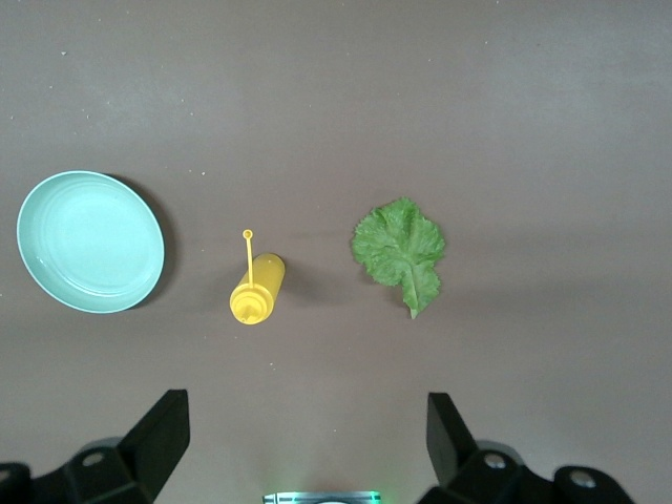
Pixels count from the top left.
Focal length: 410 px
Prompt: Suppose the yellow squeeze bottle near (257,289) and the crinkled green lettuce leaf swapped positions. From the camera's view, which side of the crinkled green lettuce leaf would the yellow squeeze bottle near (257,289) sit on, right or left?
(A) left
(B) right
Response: B

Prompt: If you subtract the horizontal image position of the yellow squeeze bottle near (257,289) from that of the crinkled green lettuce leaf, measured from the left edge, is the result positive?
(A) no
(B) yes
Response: B

